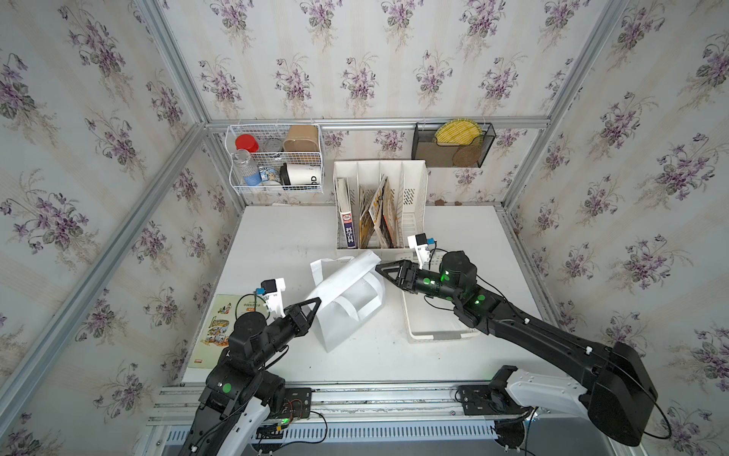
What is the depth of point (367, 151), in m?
1.08
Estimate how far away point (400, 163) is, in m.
0.99
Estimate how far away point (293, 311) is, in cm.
60.1
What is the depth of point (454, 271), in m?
0.56
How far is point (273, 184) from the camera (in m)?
0.96
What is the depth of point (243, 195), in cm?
121.8
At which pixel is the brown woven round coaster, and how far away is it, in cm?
(463, 156), 98.8 cm
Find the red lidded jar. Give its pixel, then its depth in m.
(247, 141), 0.930 m
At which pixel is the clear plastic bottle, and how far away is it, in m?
(247, 170), 0.929 m
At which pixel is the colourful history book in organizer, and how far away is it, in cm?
(388, 228), 96.3 cm
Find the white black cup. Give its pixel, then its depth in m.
(292, 174), 0.951 m
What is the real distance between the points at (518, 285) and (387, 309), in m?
0.48
